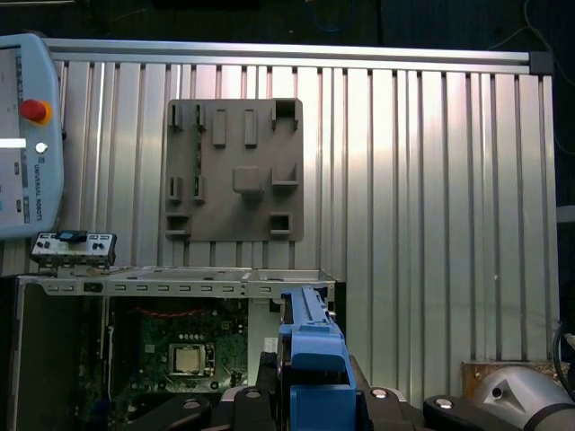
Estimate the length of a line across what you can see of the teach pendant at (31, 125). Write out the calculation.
Real size ≈ 29.1 cm
Opposite edges: (31, 34), (31, 235)
Size in pixels = 235 − 34 = 201 px
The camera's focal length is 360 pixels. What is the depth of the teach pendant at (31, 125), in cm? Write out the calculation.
Distance = focal length × real size ÷ size in pixels = 360 × 29.1 ÷ 201 = 52.1 cm
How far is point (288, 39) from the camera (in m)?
1.39
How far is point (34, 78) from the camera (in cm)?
50.2
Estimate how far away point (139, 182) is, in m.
0.54
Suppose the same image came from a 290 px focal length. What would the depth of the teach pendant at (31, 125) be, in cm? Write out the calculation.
Distance = focal length × real size ÷ size in pixels = 290 × 29.1 ÷ 201 = 42.0 cm
